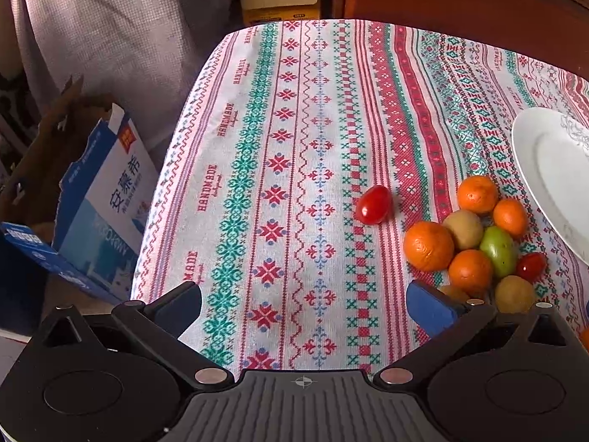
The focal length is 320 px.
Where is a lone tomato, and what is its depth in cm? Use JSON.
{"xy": [372, 204], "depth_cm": 20.3}
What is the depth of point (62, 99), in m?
0.323
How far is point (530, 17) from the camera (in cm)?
27.9
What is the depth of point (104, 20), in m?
0.323
